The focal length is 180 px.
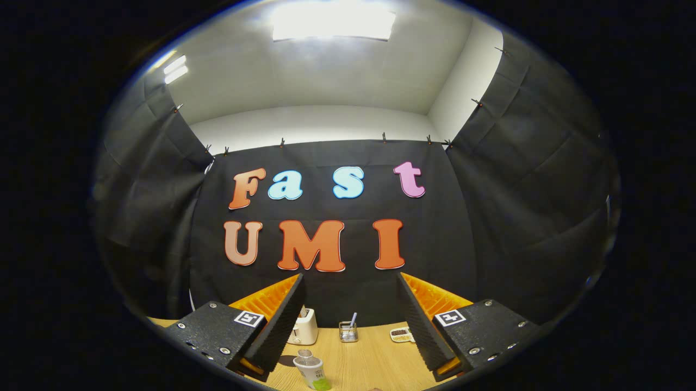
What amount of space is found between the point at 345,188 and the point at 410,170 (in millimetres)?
477

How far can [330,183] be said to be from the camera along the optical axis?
109.9 cm

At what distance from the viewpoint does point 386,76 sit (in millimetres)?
1807

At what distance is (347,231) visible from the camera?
92.6 centimetres

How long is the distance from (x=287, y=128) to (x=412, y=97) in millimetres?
1897

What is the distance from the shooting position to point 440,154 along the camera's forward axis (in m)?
1.260

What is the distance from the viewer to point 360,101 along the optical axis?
89.66 inches

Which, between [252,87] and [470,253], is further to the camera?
[252,87]

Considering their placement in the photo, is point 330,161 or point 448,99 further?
point 448,99

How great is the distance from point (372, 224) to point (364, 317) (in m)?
0.580

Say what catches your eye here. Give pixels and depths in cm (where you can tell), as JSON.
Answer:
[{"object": "stick", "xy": [354, 318]}, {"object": "dark round coaster", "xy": [287, 360]}, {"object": "white toaster", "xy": [304, 327], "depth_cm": 48.9}, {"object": "wooden table", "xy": [370, 358]}, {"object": "small clear bottle", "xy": [310, 370]}]

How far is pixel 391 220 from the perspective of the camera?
0.962 metres

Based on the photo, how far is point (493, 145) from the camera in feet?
2.618

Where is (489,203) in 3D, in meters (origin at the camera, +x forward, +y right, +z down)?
(0.818, 0.793, 0.009)

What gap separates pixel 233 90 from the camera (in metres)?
1.700

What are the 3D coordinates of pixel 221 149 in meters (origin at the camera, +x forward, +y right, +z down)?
(1.799, -1.749, -0.819)

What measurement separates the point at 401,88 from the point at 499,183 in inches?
84.43
